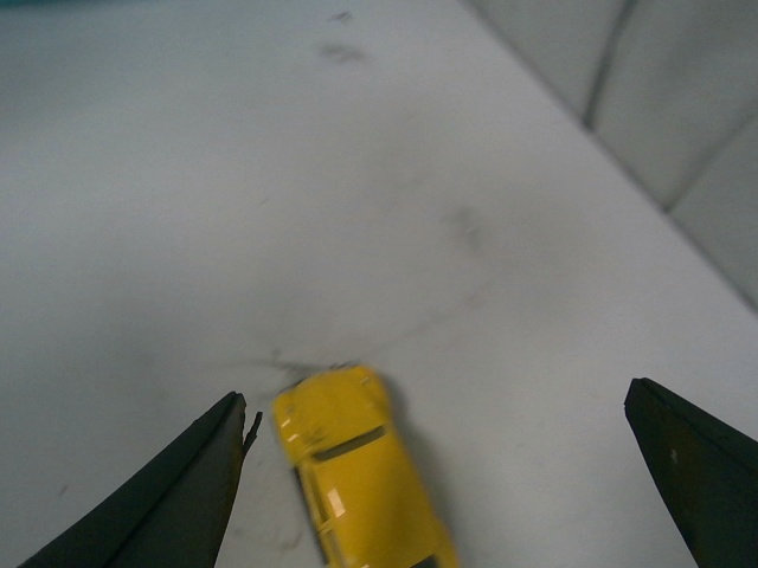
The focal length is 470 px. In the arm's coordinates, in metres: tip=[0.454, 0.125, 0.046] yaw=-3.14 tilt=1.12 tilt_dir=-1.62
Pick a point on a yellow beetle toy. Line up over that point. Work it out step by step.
Yellow beetle toy: pixel (354, 473)
Going straight down, the gripper lands at: (374, 478)
Error right in the picture ≈ -0.007 m
Error up in the picture ≈ 0.002 m
Picture right, in the arm's axes = (cos(yaw), sin(yaw)) = (cos(-3.14), sin(-3.14)) = (-1.000, -0.002)
Picture up, in the arm's axes = (-sin(yaw), cos(yaw)) = (0.002, -1.000)
Move = error right × picture right + error up × picture up = -0.007 × (-1.000, -0.002) + 0.002 × (0.002, -1.000) = (0.007, -0.002) m
Target = tip + move = (0.454, 0.125) + (0.007, -0.002) = (0.461, 0.123) m
Distance to move = √(0.007² + (-0.002)²) = 0.007 m
Lined up before moving (within 0.02 m)? 0.007 < 0.02, so yes
